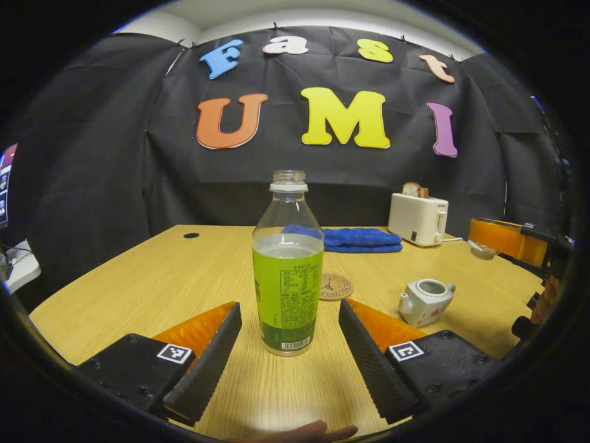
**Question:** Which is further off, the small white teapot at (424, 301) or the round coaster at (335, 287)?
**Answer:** round coaster

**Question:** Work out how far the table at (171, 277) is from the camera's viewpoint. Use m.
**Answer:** 0.300

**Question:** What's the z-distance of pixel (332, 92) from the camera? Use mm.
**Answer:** 589

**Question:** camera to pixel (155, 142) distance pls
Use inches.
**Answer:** 24.0

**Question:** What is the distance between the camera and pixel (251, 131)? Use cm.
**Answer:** 62.8

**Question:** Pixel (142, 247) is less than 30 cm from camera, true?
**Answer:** no

